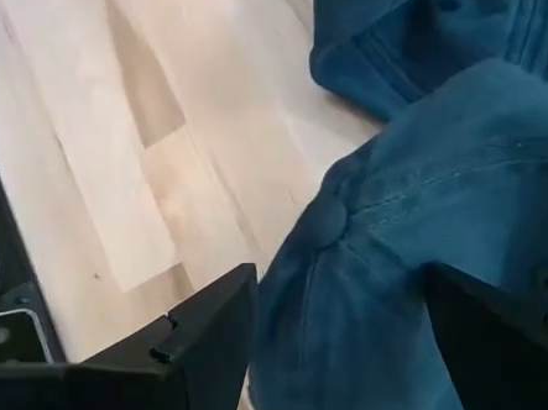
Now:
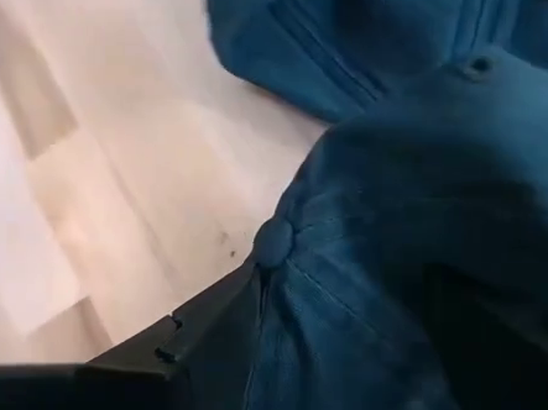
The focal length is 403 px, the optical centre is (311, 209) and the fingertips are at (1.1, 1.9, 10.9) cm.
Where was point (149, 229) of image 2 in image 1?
[237, 207]
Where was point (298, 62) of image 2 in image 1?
[372, 79]
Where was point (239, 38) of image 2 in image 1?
[327, 61]
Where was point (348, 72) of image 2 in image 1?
[413, 89]
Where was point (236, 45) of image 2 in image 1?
[325, 65]
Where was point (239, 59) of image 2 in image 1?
[326, 76]
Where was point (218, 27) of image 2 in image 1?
[315, 52]
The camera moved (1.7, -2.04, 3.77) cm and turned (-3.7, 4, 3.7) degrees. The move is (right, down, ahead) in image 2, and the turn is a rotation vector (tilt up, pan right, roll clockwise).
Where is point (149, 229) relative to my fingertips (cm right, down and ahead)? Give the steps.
Same point in image 1: (237, 207)
Lens distortion: small
Corrected for the turn = (237, 207) rotated by (3.7, -4, -3.7) degrees = (206, 186)
Shift in x = 206 - 149 = 57 px
Pixels from centre = 206 - 311 = -105 px
Depth = (focal length * move right - pixels from centre * move ahead) / shift = (403 * 1.7 - (-105) * 3.77) / 57 = (685.1 - (-395.85)) / 57 = 1080.95 / 57 = 19.0 cm
Right of the camera = (x - centre x) * depth / focal length = (149 - 311) * 19.0 / 403 = -7.6 cm
Down from the camera = (y - centre y) * depth / focal length = (229 - 209) * 19.0 / 403 = 0.9 cm
From the fingertips = (right, down, depth) - fingertips = (-7.6, 0.9, 19.0) - (1.1, 1.9, 10.9) = (-8.7, -1.0, 8.1) cm
Would the fingertips close on that exact spot? no
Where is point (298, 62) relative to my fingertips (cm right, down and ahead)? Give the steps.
Same point in image 1: (372, 79)
Lens distortion: small
Corrected for the turn = (372, 79) rotated by (3.7, -4, -3.7) degrees = (335, 48)
Shift in x = 335 - 298 = 37 px
Pixels from centre = 335 - 311 = 24 px
Depth = (focal length * move right - pixels from centre * move ahead) / shift = (403 * 1.7 - 24 * 3.77) / 37 = (685.1 - 90.48) / 37 = 594.62 / 37 = 16.1 cm
Right of the camera = (x - centre x) * depth / focal length = (298 - 311) * 16.1 / 403 = -0.5 cm
Down from the camera = (y - centre y) * depth / focal length = (62 - 209) * 16.1 / 403 = -5.9 cm
From the fingertips = (right, down, depth) - fingertips = (-0.5, -5.9, 16.1) - (1.1, 1.9, 10.9) = (-1.6, -7.8, 5.2) cm
Would the fingertips close on that exact spot? no
